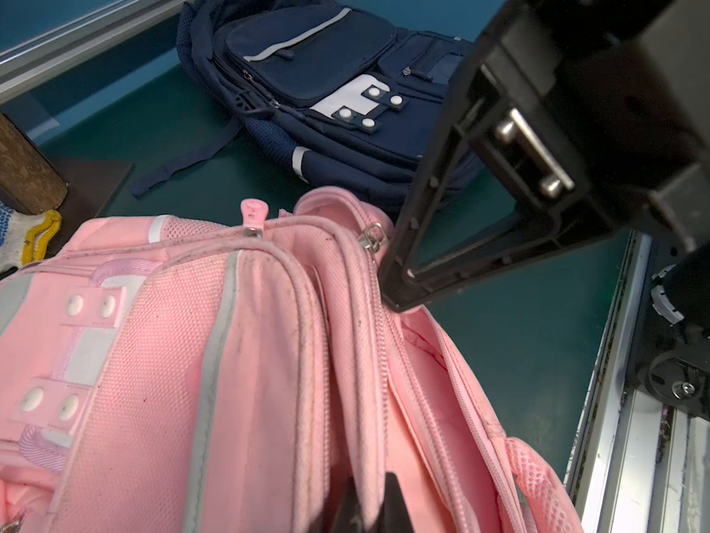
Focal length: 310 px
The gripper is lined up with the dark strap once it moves 19.8 centimetres to the left and 5.5 centimetres up.
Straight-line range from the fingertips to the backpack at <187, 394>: 8.5 centimetres.
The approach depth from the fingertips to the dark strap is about 34.0 centimetres.
